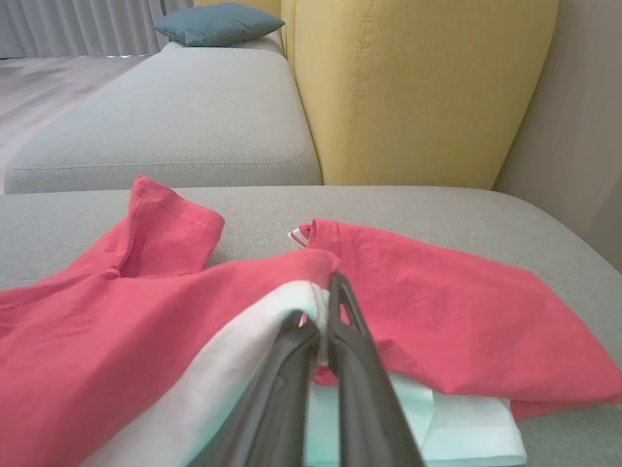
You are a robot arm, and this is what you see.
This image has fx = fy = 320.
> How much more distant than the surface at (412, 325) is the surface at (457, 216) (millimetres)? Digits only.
180
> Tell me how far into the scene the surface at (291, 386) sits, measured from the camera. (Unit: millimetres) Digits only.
65
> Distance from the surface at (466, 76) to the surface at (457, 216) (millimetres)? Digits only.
219
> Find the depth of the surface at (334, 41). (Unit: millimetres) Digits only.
522
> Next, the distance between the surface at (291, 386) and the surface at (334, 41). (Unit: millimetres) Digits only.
568
